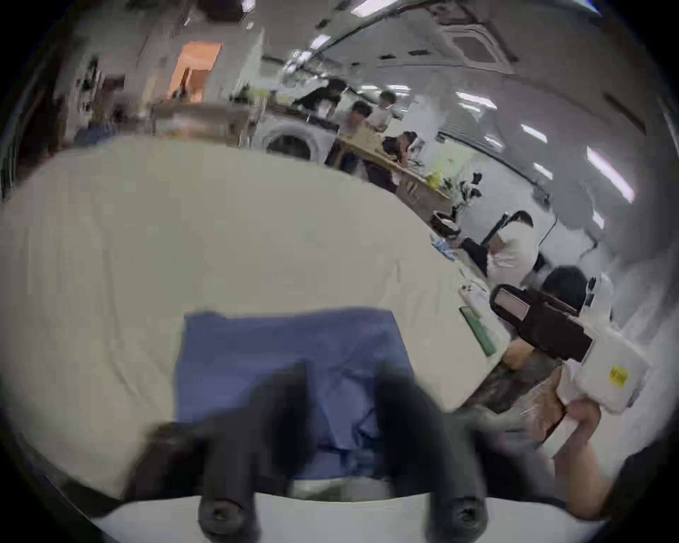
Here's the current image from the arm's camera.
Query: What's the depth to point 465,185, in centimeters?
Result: About 328.4 centimeters
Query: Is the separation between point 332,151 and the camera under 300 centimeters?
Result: Yep
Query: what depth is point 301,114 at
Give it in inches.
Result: About 42.8 inches
